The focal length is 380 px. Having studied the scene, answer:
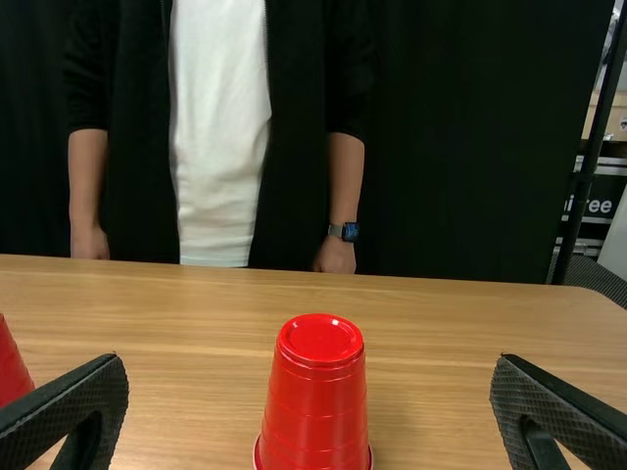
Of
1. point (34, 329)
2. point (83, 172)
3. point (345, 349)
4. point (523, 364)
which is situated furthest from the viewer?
point (83, 172)

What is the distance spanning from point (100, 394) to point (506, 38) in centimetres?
97.6

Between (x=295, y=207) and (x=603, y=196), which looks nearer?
(x=295, y=207)

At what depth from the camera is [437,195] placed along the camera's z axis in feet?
2.960

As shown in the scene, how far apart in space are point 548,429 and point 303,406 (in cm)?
20.5

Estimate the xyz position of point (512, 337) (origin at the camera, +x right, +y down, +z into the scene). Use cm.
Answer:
(26.8, 13.1, 49.1)

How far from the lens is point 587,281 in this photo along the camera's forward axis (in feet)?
5.600

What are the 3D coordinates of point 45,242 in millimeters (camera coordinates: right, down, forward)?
(-552, 12, 795)

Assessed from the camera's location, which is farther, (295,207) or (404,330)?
(295,207)

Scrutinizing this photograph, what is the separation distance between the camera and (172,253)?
697 millimetres

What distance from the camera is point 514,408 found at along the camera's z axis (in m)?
0.084

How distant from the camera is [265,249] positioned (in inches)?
27.33

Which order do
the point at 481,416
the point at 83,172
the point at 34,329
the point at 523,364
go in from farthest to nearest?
the point at 83,172 → the point at 34,329 → the point at 481,416 → the point at 523,364

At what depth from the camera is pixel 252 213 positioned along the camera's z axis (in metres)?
0.675

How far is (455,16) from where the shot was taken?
0.787m

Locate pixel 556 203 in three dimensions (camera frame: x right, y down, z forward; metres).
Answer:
(0.614, -0.083, 0.925)

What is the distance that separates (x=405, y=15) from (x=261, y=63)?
0.385 meters

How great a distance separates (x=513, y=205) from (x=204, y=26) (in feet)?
2.567

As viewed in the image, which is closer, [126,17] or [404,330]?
[404,330]

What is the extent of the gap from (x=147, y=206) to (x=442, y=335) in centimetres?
52.4

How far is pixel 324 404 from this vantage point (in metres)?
0.255

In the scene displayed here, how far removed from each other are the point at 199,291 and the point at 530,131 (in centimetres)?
80.4

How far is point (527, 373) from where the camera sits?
0.080 meters
